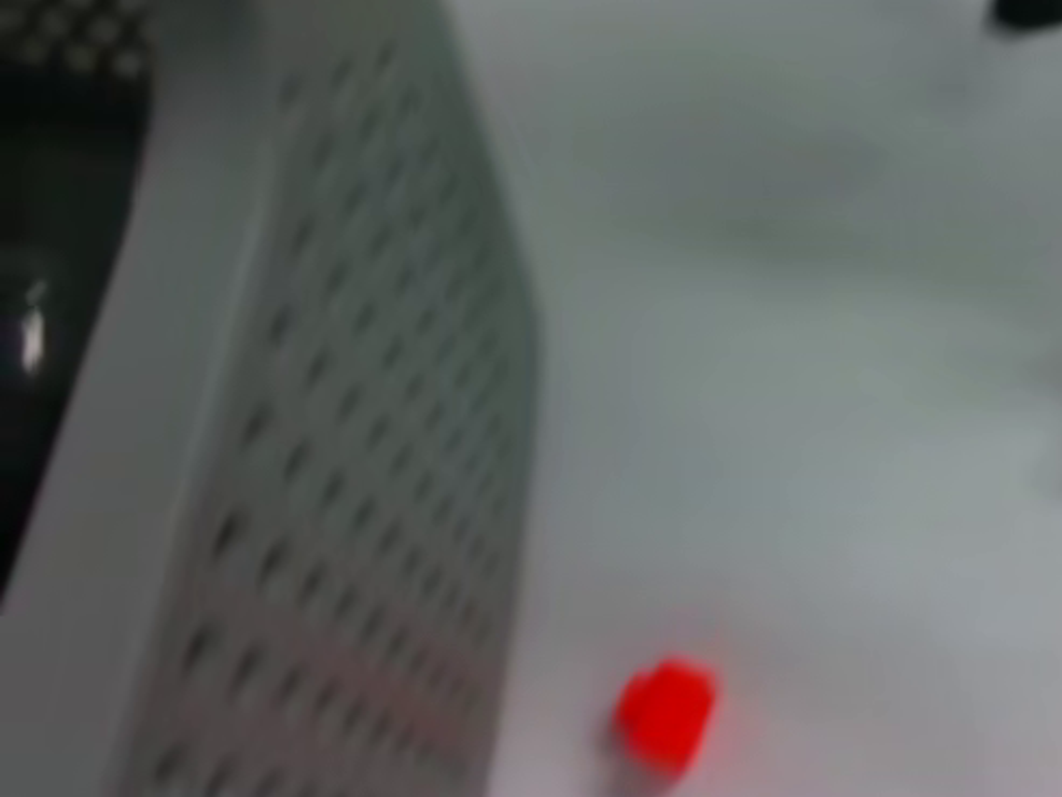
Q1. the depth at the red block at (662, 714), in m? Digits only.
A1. 0.220

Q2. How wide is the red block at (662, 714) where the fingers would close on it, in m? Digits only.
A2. 0.015

